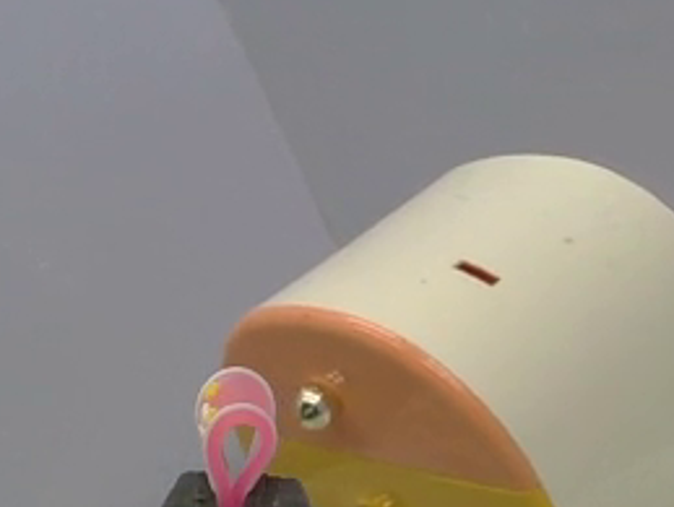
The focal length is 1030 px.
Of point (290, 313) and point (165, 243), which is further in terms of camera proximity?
point (165, 243)

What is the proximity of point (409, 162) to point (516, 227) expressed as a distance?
12.88 inches

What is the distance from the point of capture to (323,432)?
0.506 metres

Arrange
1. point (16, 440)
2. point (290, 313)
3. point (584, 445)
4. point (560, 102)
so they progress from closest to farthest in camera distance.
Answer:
point (584, 445), point (290, 313), point (560, 102), point (16, 440)

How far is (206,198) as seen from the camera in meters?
0.851

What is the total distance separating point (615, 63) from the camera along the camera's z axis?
64.2 centimetres

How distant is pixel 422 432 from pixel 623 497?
0.310 ft

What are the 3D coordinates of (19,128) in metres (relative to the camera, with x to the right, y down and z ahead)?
(-0.231, -0.090, 0.749)

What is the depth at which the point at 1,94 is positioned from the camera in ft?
2.431

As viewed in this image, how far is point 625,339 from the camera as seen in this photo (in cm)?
46.7

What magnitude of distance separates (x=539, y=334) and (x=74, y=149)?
0.450 metres

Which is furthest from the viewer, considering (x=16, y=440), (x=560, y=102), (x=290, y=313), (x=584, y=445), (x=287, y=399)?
(x=16, y=440)

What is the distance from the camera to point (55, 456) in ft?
2.504

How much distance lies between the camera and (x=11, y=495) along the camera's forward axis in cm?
73.9

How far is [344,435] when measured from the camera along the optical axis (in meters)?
0.492

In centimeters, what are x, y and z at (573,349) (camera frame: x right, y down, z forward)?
(10.3, 4.3, 45.1)

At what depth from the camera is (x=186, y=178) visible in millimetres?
840

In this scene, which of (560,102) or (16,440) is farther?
(16,440)

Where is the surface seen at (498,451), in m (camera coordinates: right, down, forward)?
(0.066, 0.082, 0.418)

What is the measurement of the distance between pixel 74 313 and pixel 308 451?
0.316m

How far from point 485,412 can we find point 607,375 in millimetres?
70

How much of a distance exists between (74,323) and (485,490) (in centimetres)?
43.3

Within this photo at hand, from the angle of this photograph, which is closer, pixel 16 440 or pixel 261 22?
pixel 16 440
